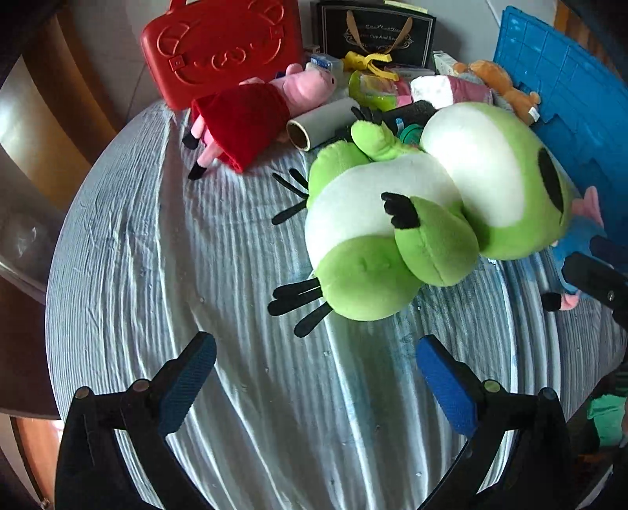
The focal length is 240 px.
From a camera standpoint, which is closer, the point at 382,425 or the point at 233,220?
the point at 382,425

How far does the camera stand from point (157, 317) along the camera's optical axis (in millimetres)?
210

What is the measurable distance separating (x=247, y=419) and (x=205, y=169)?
0.293 m

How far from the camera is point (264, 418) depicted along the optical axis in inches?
6.70

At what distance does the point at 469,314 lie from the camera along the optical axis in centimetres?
19.6

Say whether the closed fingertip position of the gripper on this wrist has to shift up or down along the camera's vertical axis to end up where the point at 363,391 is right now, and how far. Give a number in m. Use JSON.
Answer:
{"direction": "down", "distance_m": 0.069}

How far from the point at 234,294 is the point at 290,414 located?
0.120 meters

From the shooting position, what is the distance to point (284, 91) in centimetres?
24.4

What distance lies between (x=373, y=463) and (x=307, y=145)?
347mm

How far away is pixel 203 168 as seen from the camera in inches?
10.75

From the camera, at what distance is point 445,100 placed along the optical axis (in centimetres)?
23.4

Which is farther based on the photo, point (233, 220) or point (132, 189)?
point (132, 189)

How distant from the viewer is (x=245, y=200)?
0.261 metres

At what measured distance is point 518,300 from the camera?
0.194 metres

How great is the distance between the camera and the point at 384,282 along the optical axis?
11.4 centimetres

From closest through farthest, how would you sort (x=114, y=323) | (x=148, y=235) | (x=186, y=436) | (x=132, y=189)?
(x=186, y=436) → (x=114, y=323) → (x=148, y=235) → (x=132, y=189)

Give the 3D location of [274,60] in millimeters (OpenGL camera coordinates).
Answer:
(-74, 391, -331)

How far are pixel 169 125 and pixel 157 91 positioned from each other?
29.8 cm

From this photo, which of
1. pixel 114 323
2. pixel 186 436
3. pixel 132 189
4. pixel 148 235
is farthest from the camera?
pixel 132 189

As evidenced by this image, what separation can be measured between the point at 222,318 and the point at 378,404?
0.516 feet

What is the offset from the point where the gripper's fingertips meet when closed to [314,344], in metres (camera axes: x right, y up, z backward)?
(0.001, -0.032, -0.065)

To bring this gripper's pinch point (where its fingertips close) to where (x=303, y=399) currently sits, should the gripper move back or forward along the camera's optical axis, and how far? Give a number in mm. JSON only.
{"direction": "forward", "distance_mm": 46}

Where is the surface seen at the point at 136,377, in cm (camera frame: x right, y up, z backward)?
(-18.7, -11.9, -18.2)

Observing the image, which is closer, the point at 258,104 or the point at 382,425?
the point at 382,425

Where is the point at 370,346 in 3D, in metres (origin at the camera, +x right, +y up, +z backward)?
(0.048, -0.069, -0.192)

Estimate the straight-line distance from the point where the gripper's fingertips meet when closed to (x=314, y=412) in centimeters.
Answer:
9.5
